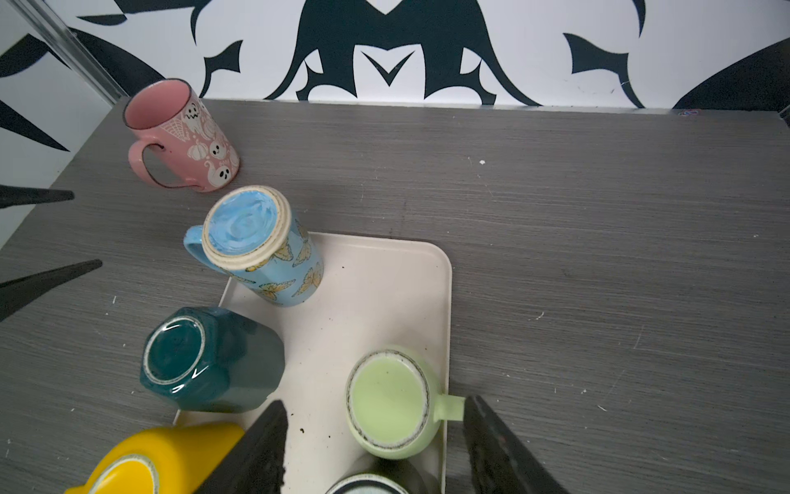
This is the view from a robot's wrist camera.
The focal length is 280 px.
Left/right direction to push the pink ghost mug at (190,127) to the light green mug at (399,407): right.
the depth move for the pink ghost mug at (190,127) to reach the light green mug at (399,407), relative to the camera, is closer
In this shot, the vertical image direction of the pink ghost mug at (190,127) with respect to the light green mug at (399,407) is up.
